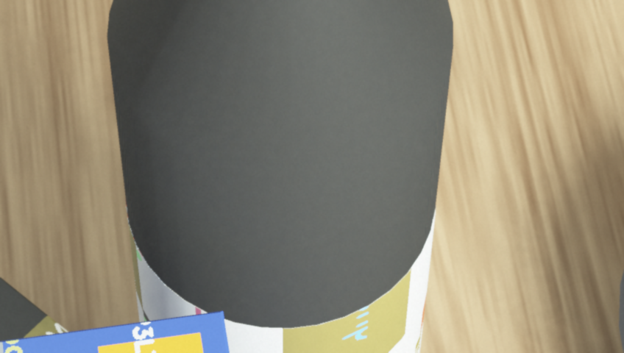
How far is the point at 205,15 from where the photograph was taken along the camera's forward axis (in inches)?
20.09

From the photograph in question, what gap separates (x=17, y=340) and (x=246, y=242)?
6.3 centimetres

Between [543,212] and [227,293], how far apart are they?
0.242 m

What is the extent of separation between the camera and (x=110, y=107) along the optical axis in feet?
2.680

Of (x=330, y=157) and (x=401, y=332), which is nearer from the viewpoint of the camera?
(x=330, y=157)

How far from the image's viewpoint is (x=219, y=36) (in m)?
0.510

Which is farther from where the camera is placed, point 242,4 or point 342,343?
point 342,343

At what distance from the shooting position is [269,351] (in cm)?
60.1

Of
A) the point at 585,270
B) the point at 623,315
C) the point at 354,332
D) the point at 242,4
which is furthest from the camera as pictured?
the point at 585,270

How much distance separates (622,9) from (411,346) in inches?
9.66

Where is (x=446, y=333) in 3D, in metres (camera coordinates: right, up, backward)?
(0.048, -0.056, -0.766)

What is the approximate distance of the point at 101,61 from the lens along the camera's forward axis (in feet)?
2.718

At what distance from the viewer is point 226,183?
532 millimetres

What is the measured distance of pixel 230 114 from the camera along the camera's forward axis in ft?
1.701

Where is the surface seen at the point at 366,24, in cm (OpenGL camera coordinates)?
(1.3, 3.6, -51.4)

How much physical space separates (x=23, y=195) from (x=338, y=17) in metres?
0.312

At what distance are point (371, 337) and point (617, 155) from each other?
0.739 ft

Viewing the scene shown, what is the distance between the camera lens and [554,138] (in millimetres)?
811

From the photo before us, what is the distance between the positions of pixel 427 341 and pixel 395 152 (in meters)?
0.238

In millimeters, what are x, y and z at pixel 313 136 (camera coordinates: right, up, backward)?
(0, 10, -521)

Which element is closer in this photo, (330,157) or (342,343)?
(330,157)

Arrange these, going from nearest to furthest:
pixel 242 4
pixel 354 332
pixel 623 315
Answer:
1. pixel 242 4
2. pixel 354 332
3. pixel 623 315

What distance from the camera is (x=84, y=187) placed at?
0.797 m
